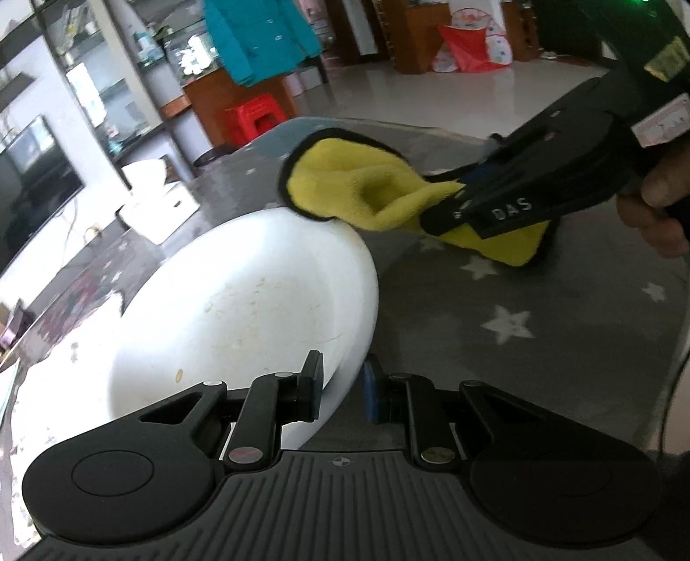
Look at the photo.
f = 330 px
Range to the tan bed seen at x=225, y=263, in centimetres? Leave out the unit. Not in the image.
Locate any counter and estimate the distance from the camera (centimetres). x=562, y=327, 17 cm
